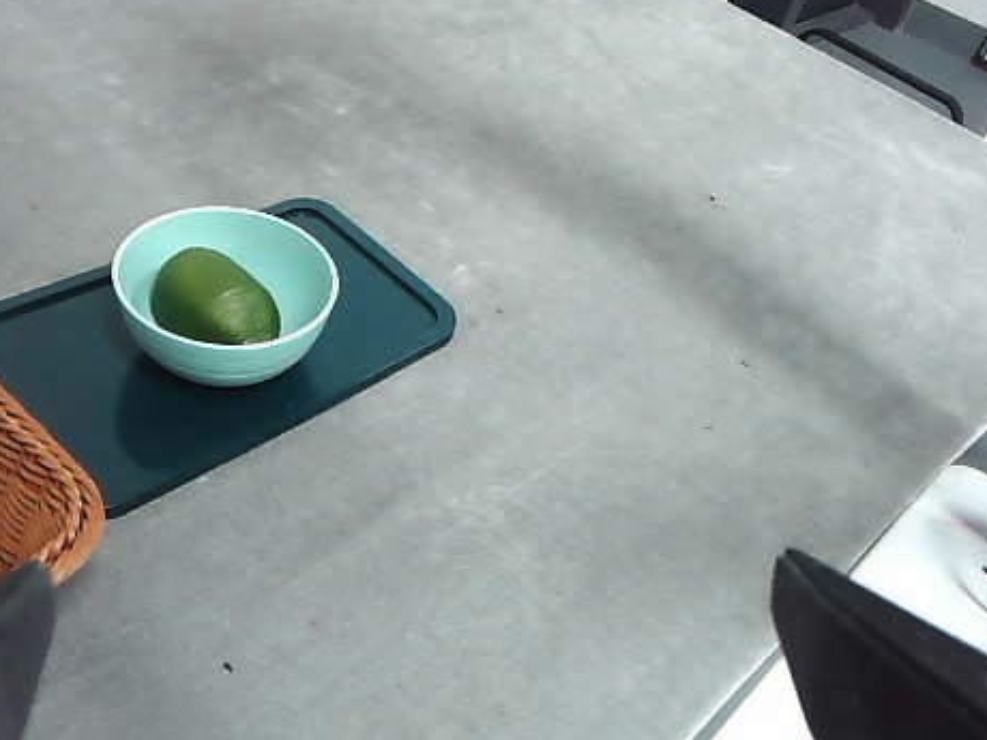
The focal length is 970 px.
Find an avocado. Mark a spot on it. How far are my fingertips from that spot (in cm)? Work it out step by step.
Where the fingertips would meet: pixel (425, 582), depth: about 12.3 cm
Avocado: pixel (202, 299), depth: about 53.3 cm
Ahead = object depth - fingertip depth = 53.3 - 12.3 = 41.0 cm
Right of the fingertips: about -11.9 cm
Down from the fingertips: about -5.7 cm
Straight-line distance = sqrt(ahead^2 + right^2 + down^2) = sqrt(41.0^2 + (-11.9)^2 + (-5.7)^2) = 43.1 cm
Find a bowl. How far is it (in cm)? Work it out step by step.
Position in the image: (275, 249)
Opposite edges: (119, 296), (335, 296)
Size in pixels = 335 - 119 = 216 px
Real size: about 12.0 cm
Depth = focal length * real size / size in pixels = 970 * 12.0 / 216 = 53.9 cm
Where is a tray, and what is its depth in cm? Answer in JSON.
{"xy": [146, 432], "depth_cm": 51.9}
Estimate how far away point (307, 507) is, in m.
0.503
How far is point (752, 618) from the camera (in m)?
0.501
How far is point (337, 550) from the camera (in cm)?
48.7
